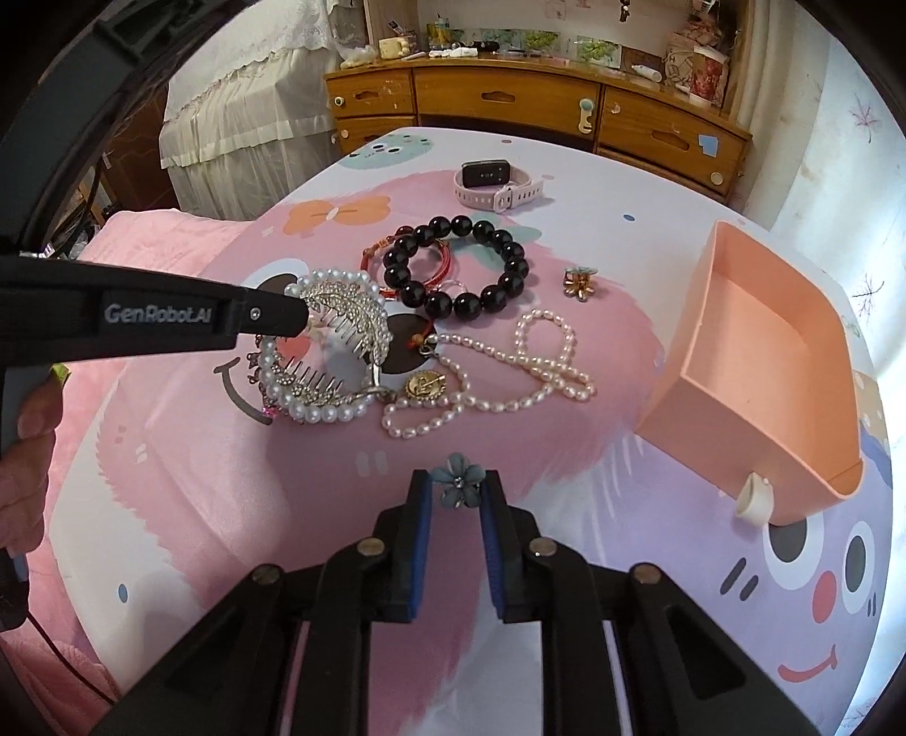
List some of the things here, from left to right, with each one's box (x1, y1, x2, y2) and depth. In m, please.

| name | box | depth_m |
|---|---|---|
| pearl hair comb | [247, 269, 392, 424] | 0.162 |
| red cord bracelet | [360, 232, 452, 298] | 0.204 |
| pearl necklace | [382, 309, 596, 439] | 0.165 |
| black bead bracelet | [383, 215, 530, 322] | 0.178 |
| pink smartwatch | [454, 160, 544, 213] | 0.233 |
| gold flower hair clip | [563, 267, 598, 303] | 0.190 |

